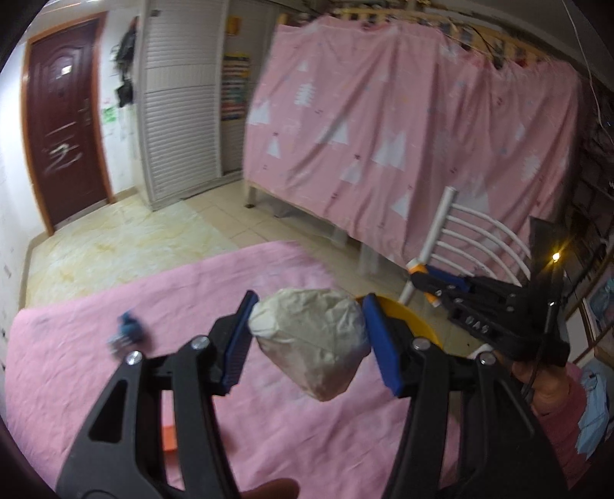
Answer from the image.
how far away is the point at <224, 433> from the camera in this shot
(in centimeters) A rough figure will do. 15 centimeters
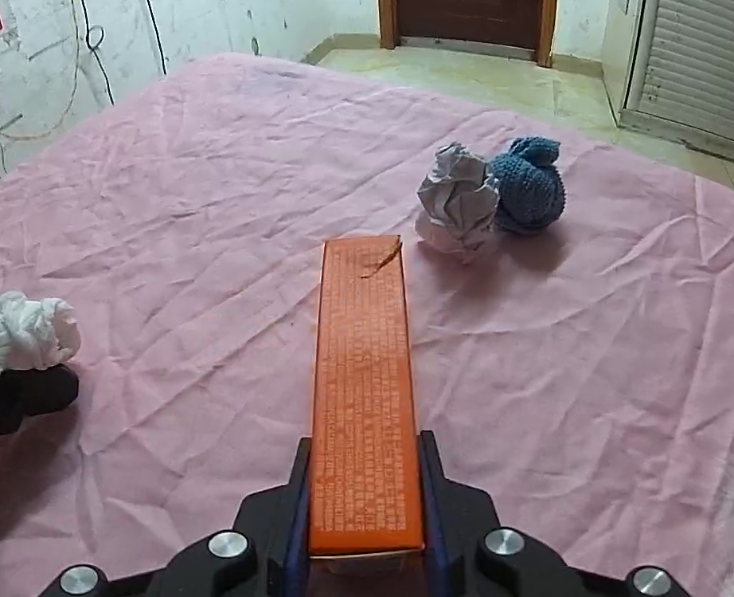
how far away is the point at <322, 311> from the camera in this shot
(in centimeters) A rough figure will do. 13 centimeters
